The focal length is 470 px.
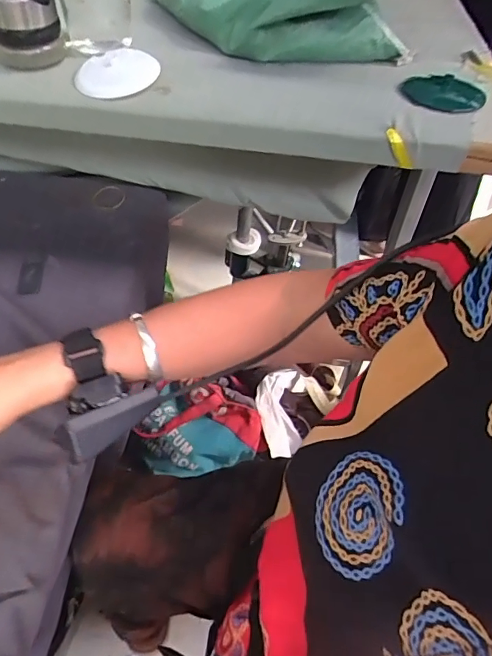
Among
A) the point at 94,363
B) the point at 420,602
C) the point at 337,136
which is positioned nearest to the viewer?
the point at 420,602

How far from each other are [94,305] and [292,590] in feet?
1.113

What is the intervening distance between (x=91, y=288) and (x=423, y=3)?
0.517 m

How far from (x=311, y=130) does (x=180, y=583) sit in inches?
16.74

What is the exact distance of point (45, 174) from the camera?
62.4 centimetres

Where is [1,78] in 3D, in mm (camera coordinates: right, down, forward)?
(-220, -224, 411)

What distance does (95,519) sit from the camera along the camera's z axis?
1.418 feet

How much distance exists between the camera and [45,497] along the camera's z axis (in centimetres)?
37.3

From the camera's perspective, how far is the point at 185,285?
1.177 meters

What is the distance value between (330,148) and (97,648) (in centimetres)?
77.0

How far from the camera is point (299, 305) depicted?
365 mm

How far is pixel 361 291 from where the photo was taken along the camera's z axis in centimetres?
31.4

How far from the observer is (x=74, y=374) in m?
0.325

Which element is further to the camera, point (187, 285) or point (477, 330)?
point (187, 285)

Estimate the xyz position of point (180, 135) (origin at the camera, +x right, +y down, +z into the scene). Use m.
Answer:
(-0.057, -0.168, 0.402)

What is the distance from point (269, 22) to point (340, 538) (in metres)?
0.436

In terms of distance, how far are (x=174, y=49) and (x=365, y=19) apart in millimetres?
192

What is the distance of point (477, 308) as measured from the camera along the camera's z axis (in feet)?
0.801

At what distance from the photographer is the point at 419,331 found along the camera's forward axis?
0.861 feet

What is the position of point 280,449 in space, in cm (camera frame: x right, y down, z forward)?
(6.0, 21.0, 82.5)

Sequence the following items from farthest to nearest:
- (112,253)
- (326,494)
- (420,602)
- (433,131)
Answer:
(112,253), (433,131), (326,494), (420,602)

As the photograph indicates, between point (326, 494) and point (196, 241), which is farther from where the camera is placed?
point (196, 241)
